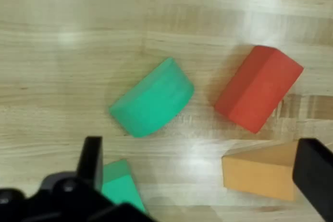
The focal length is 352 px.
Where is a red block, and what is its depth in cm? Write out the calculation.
Pixel: (259, 90)
Endpoints: (232, 122), (282, 52)
Size in the image = √((282 − 232)² + (122 − 52)²) = 86 px
Actual size ≈ 7.7 cm
Distance from the camera = focal length × actual size ÷ size in the image = 352 × 7.7 ÷ 86 = 31.5 cm
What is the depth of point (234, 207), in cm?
40.1
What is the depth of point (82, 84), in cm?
34.2
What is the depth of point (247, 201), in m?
0.402
